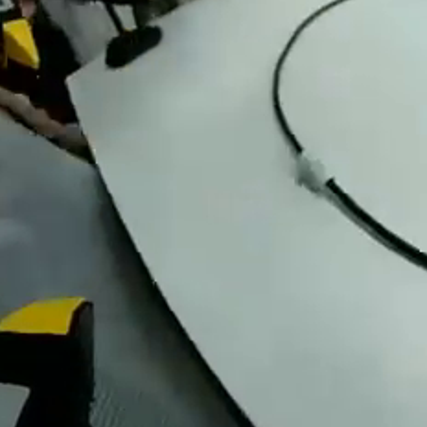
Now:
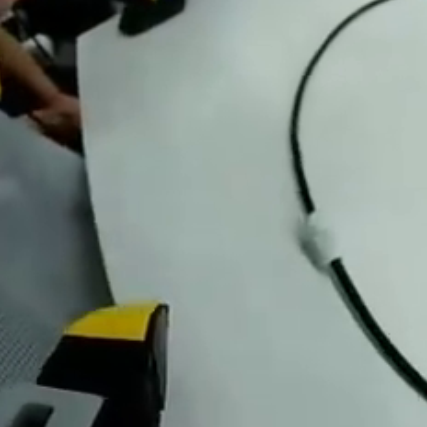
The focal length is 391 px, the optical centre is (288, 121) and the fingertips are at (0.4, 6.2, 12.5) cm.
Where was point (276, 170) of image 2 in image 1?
[268, 139]
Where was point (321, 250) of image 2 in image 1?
[319, 180]
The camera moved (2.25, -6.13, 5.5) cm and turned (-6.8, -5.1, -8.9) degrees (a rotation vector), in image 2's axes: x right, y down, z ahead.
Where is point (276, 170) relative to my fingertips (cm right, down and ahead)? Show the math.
Match in image 1: (268, 139)
Lens distortion: small
Corrected for the turn = (268, 139) rotated by (6.8, 5.1, 8.9) degrees = (304, 92)
Disparity in y = 92 - 170 = -78 px
Pixels from centre = 92 - 121 = -29 px
Depth = (focal length * move down - pixels from centre * move ahead) / disparity = (391 * (-6.13) - (-29) * 5.5) / (-78) = (-2396.83 - (-159.5)) / (-78) = -2237.33 / (-78) = 28.7 cm
Right of the camera = (x - centre x) * depth / focal length = (276 - 288) * 28.7 / 391 = -0.9 cm
Down from the camera = (y - centre y) * depth / focal length = (170 - 121) * 28.7 / 391 = 3.6 cm
From the fingertips = (right, down, depth) - fingertips = (-0.9, 3.6, 28.7) - (0.4, 6.2, 12.5) = (-1.3, -2.6, 16.2) cm
Between the fingers? no
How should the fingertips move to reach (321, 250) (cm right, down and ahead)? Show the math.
Match in image 1: (319, 180)
Lens distortion: small
Corrected for the turn = (319, 180) rotated by (6.8, 5.1, 8.9) degrees = (348, 140)
Disparity in y = 140 - 250 = -110 px
Pixels from centre = 140 - 121 = 19 px
Depth = (focal length * move down - pixels from centre * move ahead) / disparity = (391 * (-6.13) - 19 * 5.5) / (-110) = (-2396.83 - 104.5) / (-110) = -2501.33 / (-110) = 22.7 cm
Right of the camera ~ 2.0 cm
Down from the camera ~ 7.8 cm
From the fingertips = (right, down, depth) - fingertips = (2.0, 7.8, 22.7) - (0.4, 6.2, 12.5) = (1.6, 1.6, 10.2) cm
Between the fingers? no
